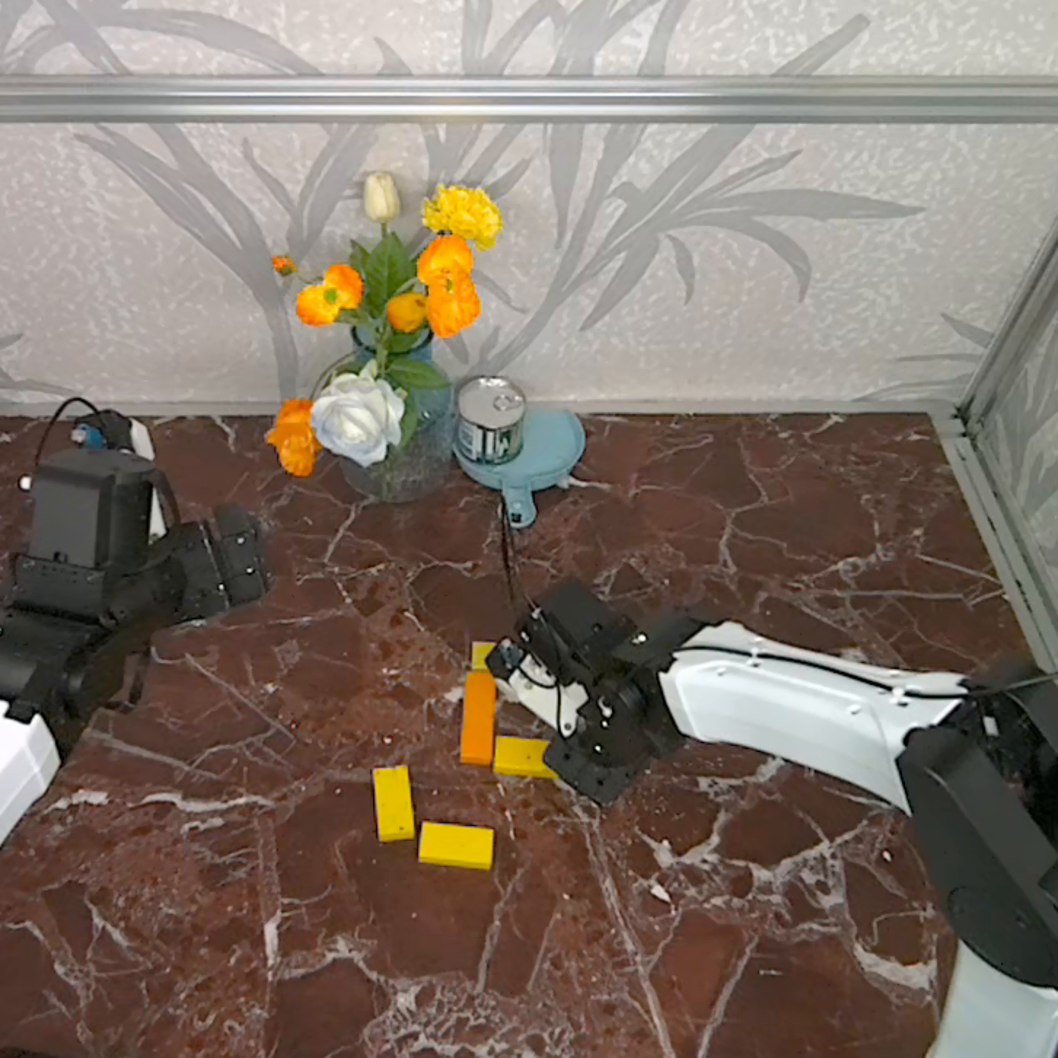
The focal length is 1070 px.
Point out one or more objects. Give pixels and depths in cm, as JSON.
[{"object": "short yellow wooden block", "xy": [442, 843], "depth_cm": 90.3}, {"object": "blue glass vase", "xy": [389, 357], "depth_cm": 101.6}, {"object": "artificial flower bouquet", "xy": [417, 277], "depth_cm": 78.6}, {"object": "small yellow wooden block", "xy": [392, 784], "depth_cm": 93.1}, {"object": "silver metal can", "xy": [490, 404], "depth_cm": 116.3}]
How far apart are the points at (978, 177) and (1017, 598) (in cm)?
42.4
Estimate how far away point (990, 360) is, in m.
1.205
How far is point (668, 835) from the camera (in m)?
0.910
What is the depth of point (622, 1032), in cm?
81.4
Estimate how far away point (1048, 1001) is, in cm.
52.6
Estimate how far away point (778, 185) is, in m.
1.063
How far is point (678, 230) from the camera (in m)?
1.099
